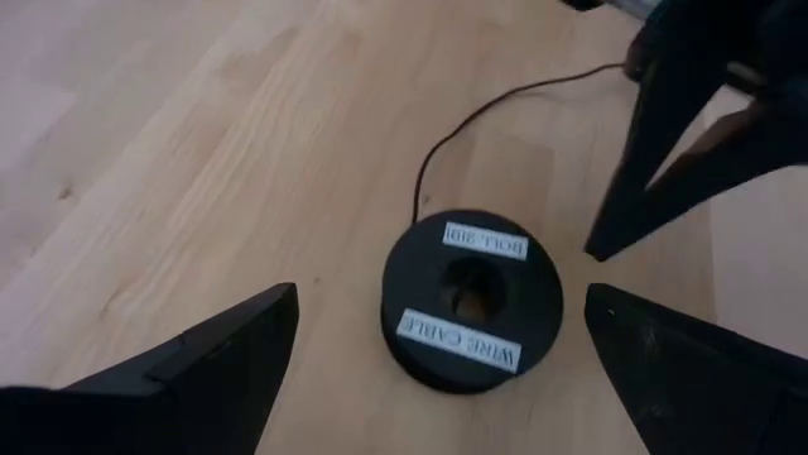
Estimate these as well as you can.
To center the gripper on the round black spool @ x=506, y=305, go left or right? Going by the photo, right.
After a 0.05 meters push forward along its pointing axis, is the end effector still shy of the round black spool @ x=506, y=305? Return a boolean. false
